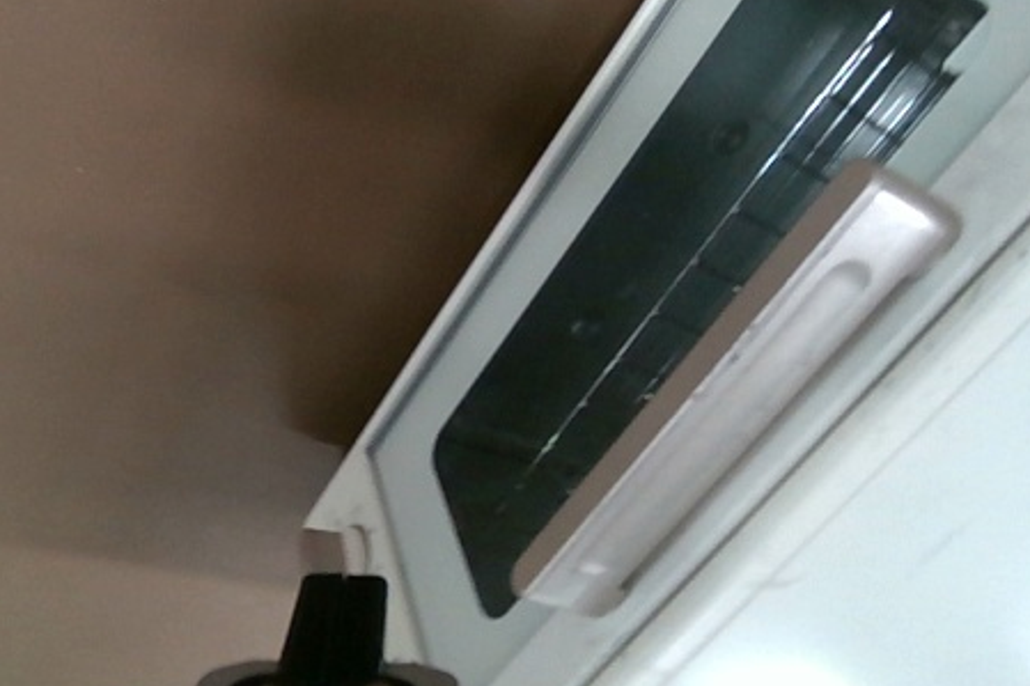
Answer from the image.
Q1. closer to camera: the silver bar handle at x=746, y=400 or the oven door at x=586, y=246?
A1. The silver bar handle sits closer.

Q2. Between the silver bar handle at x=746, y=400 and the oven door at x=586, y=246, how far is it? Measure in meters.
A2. Somewhere around 0.132 meters.

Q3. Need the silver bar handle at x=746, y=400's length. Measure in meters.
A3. Best guess, 0.133 meters.

